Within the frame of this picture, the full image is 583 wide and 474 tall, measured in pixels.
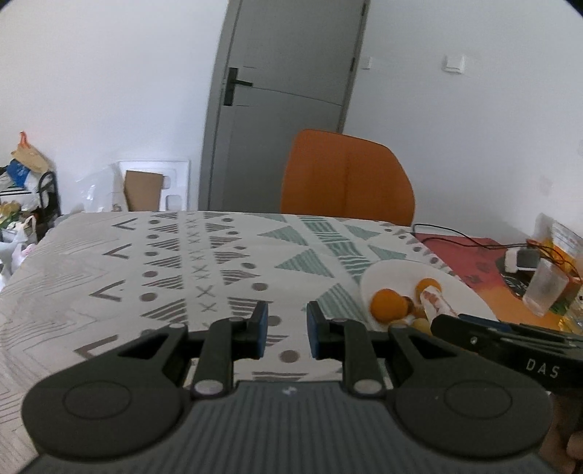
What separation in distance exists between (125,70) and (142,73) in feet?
0.381

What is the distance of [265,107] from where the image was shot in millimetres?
1477

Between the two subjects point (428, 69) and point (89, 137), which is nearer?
point (428, 69)

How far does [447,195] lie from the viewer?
37.93 inches

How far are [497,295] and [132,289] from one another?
61.0cm

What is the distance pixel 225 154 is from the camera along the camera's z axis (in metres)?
1.548

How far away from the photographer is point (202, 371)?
65 millimetres

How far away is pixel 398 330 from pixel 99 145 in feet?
5.792

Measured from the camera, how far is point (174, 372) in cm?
7.2

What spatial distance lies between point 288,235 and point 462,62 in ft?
3.507

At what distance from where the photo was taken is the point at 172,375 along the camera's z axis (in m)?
0.070

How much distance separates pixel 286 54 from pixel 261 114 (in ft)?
1.364

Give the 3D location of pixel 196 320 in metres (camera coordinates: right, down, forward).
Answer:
(-0.093, 0.077, 0.252)

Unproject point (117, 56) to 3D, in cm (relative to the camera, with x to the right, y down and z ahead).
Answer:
(-97.9, -106.5, 102.6)

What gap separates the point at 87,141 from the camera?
120.7 cm

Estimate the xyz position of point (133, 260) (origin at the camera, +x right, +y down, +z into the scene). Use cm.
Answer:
(-20.1, 2.1, 30.8)

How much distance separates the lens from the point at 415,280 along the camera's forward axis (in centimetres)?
35.2

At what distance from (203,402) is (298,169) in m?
0.689

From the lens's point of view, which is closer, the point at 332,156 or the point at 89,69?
the point at 332,156

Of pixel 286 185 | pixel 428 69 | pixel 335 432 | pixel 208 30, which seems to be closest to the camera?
pixel 335 432

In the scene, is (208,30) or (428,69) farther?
(208,30)

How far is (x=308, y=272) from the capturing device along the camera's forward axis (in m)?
0.360

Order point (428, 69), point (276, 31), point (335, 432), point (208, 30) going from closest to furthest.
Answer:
point (335, 432), point (428, 69), point (208, 30), point (276, 31)
